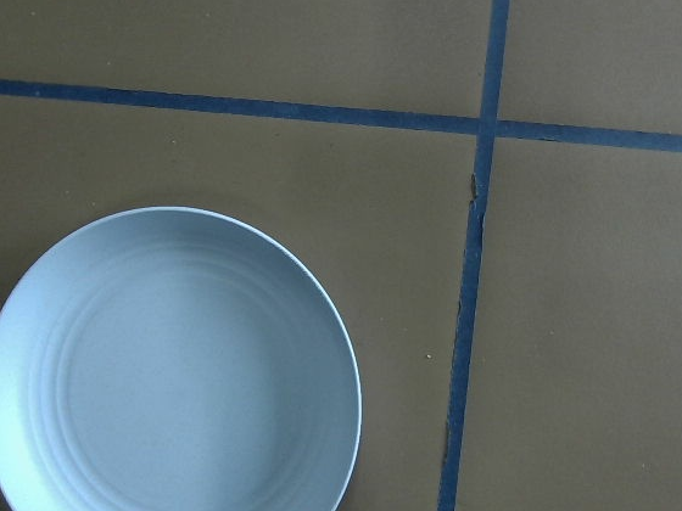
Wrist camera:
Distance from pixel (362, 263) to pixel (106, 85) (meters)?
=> roughly 0.201 meters
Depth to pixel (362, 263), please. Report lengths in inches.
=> Estimated at 13.6 inches.
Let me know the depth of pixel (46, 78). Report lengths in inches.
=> Its depth is about 14.5 inches.
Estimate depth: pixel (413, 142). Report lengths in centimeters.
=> The camera is 34.3 centimeters from pixel (413, 142).
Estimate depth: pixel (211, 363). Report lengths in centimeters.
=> 35.3 centimeters or so.
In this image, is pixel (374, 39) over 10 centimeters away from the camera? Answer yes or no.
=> Yes
